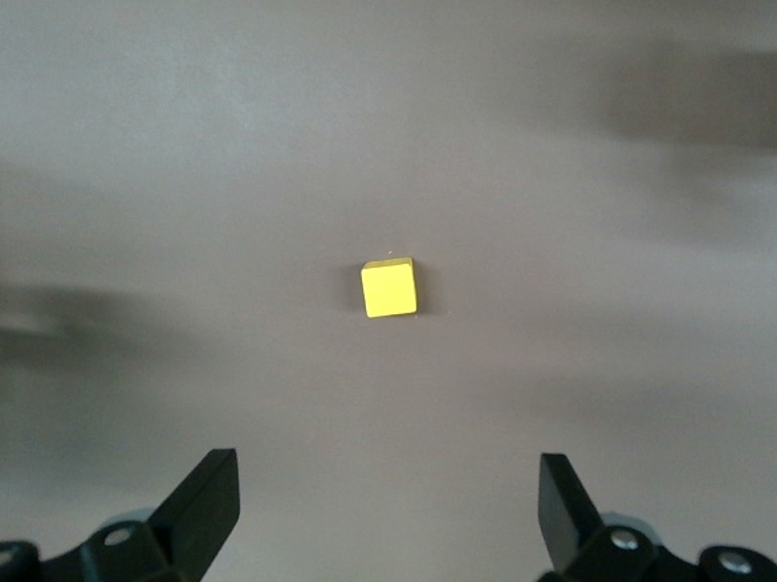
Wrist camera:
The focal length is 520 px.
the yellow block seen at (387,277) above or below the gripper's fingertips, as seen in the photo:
above
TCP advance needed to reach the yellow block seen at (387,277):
35 cm
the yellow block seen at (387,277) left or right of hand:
left
